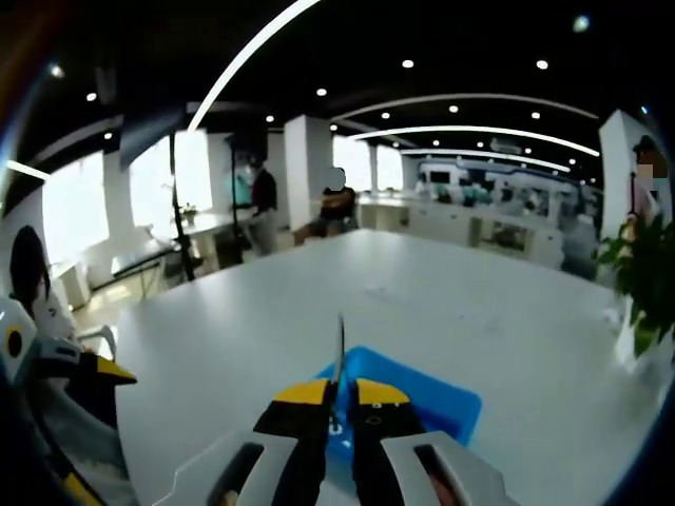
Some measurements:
The spot at pixel <304, 148> vs the spot at pixel <304, 206>: is the first one farther from the camera?
(A) Yes (B) No
B

What's the 3D distance the spot at pixel <304, 206> to the spot at pixel <520, 316>?
(A) 24891 mm (B) 3812 mm (C) 7125 mm (D) 13317 mm
B

Estimate the distance from the camera to the spot at pixel <238, 343>.
(A) 177 mm (B) 350 mm
B

Who's farther from the camera here, the spot at pixel <520, 316> or the spot at pixel <464, 194>?
(A) the spot at pixel <520, 316> (B) the spot at pixel <464, 194>
B

Depth reading at the spot at pixel <170, 402>?
(A) 205 mm (B) 324 mm
A

